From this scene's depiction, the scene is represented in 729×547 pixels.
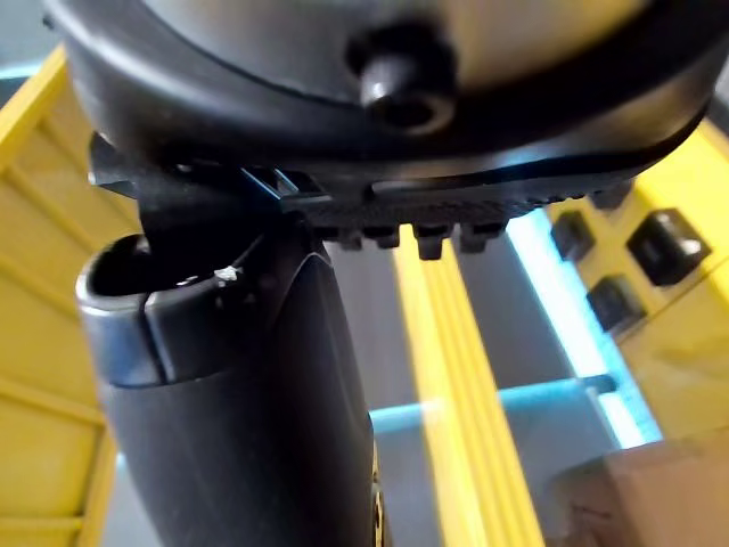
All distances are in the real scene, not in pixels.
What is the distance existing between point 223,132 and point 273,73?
1.1 centimetres

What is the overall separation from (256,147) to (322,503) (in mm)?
67

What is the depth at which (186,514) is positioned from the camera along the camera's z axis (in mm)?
59

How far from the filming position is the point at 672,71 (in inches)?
1.78

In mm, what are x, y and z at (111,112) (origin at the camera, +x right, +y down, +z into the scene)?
(-38, -25, 50)

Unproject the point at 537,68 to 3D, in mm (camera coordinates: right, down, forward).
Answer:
(22, -28, 46)

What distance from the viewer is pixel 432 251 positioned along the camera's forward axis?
0.113 meters

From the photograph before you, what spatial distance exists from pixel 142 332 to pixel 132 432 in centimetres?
1.9

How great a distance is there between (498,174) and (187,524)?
83 millimetres

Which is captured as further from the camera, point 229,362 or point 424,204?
point 424,204

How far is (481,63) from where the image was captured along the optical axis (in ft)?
0.149

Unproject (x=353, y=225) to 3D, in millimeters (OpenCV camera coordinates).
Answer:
(-5, -14, 88)

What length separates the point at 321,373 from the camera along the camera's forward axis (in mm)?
67

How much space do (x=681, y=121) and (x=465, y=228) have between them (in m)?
0.053

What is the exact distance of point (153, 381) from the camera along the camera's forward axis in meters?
0.052

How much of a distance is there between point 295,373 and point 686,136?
80 millimetres

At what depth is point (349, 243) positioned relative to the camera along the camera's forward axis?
10.3 cm

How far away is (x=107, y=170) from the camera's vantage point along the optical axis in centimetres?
6.1

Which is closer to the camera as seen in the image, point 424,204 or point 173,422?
point 173,422

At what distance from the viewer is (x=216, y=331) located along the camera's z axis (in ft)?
0.168

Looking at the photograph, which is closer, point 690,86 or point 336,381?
point 690,86
